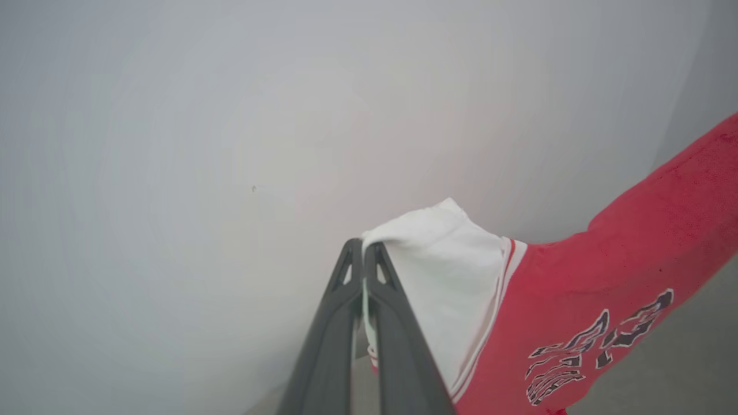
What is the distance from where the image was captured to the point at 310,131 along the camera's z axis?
1.148 ft

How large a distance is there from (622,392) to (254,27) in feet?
2.179

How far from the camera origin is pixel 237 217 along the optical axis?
1.303 ft

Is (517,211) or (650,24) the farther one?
(517,211)

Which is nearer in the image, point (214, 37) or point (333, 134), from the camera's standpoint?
point (214, 37)

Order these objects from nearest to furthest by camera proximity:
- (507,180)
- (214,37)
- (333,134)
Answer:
(214,37) < (333,134) < (507,180)

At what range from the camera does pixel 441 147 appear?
15.60 inches

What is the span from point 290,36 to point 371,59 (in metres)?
0.090

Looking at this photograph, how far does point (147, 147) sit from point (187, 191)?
0.068 meters

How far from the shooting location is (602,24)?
0.343 m

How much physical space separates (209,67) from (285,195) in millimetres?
174

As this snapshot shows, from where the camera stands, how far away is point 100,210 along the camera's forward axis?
1.144 feet

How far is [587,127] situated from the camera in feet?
1.389

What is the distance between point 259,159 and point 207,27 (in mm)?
148

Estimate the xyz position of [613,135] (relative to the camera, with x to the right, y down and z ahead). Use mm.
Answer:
(393, -103, 440)

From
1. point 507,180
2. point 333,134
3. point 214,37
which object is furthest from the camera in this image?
point 507,180

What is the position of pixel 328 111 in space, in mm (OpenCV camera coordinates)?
(-47, -106, 341)

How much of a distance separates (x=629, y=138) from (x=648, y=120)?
37 millimetres

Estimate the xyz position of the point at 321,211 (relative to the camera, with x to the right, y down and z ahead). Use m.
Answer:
(-0.067, 0.018, 0.419)

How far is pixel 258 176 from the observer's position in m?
0.369

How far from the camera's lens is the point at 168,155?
1.100ft

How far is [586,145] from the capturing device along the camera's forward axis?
17.49 inches

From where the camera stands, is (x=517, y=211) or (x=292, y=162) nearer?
(x=292, y=162)
